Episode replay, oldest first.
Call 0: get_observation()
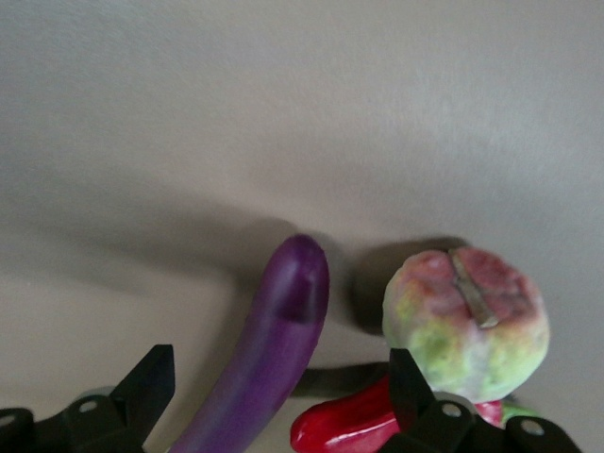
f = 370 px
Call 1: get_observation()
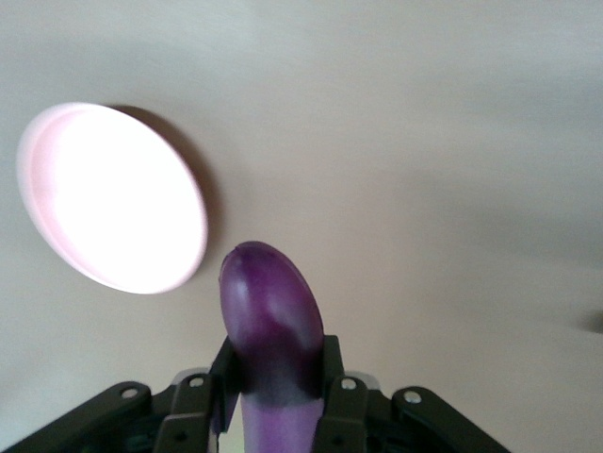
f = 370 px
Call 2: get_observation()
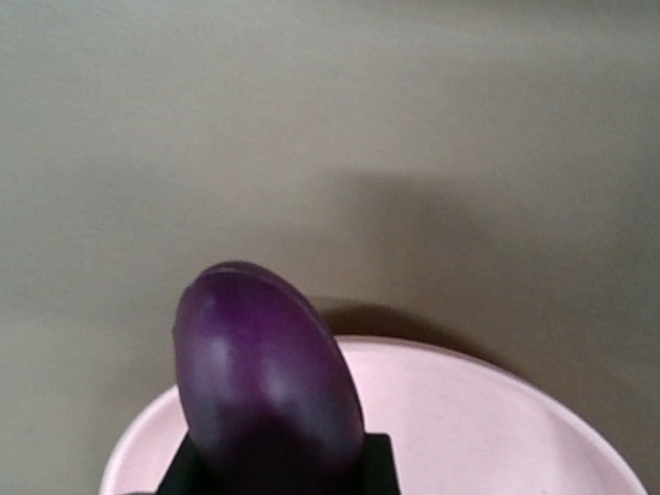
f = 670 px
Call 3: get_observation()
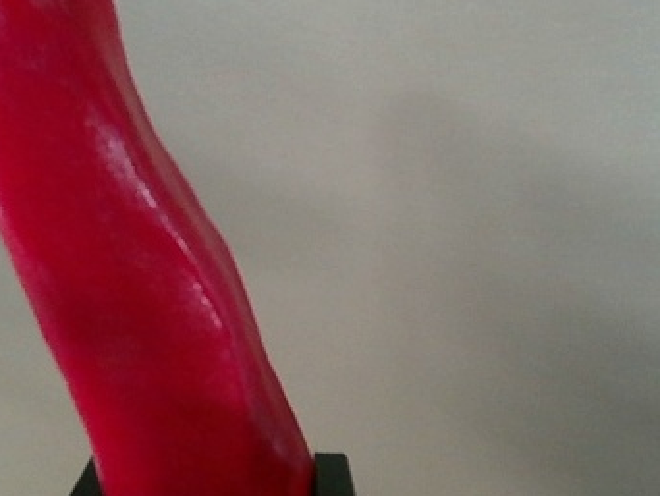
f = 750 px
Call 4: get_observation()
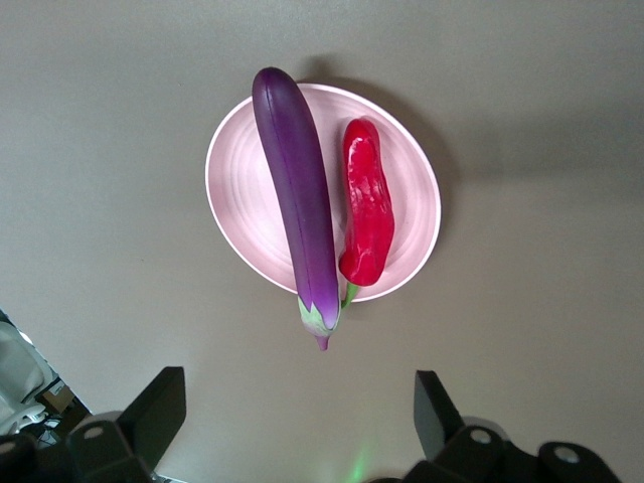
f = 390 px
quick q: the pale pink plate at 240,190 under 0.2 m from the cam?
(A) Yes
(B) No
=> (B) No
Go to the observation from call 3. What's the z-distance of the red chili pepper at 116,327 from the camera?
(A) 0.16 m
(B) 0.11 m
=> (B) 0.11 m
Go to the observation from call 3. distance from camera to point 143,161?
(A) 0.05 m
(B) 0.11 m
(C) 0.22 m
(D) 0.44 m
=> (B) 0.11 m
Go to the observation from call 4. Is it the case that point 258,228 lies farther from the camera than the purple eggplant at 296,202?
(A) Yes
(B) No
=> (A) Yes
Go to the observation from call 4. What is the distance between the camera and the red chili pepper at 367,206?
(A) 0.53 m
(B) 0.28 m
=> (B) 0.28 m
